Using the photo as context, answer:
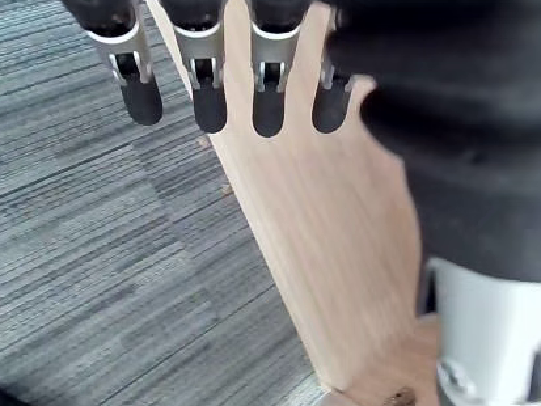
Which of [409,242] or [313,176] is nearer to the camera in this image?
[313,176]

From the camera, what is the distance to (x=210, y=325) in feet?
2.088

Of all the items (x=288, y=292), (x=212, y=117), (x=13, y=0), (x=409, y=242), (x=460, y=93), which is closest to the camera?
(x=460, y=93)

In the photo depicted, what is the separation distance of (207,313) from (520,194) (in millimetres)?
634

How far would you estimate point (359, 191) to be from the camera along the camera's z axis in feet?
2.285

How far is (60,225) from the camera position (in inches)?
21.21

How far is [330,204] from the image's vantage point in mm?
671

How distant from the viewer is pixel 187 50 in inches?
5.36

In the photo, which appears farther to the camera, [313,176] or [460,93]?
[313,176]

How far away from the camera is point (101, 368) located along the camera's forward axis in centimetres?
55.8

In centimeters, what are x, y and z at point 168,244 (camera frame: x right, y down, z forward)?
(-15.8, 6.3, 60.8)

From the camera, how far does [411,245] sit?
754 millimetres

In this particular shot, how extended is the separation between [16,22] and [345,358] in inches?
27.87

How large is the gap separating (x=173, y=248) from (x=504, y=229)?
1.969 ft

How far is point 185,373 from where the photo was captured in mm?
615

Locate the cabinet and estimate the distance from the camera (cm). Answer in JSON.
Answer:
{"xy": [313, 228], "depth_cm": 65.6}

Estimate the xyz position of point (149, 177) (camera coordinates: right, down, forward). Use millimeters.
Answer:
(-184, -39, 598)

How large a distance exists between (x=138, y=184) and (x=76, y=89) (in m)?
0.156
